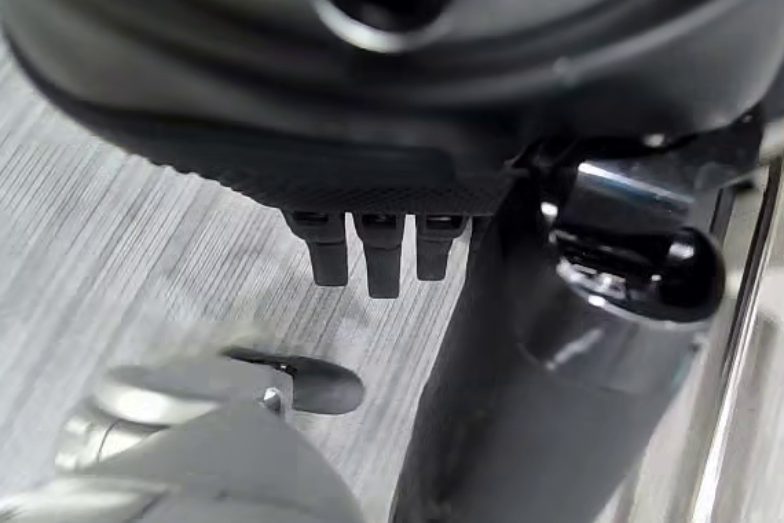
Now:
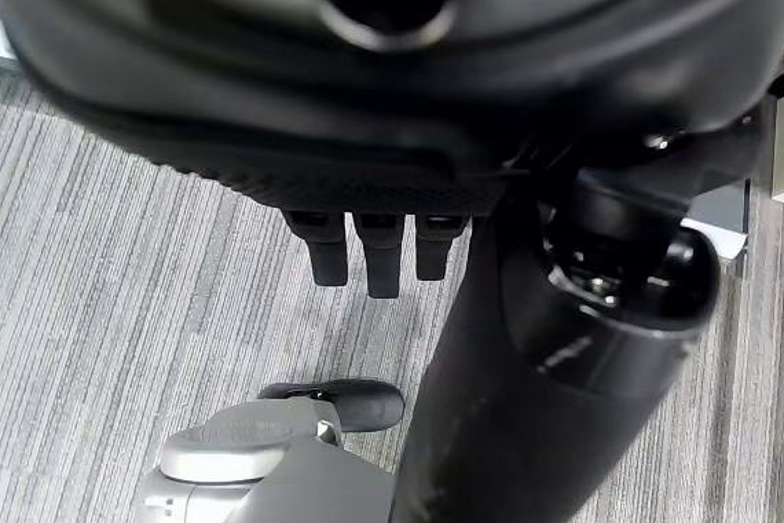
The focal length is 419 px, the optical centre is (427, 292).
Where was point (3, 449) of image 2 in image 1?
out of view
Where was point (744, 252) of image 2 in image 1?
hidden
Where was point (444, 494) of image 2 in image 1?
on the gripper
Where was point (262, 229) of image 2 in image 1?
hidden
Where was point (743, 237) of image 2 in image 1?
hidden
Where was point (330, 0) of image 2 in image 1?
on the gripper
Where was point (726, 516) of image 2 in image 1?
out of view
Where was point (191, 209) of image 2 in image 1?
hidden
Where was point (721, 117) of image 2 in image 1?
on the gripper
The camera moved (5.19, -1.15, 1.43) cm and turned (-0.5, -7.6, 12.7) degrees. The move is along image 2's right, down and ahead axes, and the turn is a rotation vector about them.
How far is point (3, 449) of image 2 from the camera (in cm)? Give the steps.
In image 1: out of view, so can't triangulate
Estimated depth ≈ 50.9 cm
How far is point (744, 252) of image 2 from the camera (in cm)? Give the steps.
In image 1: hidden, so can't triangulate
Estimated depth ≈ 75.0 cm
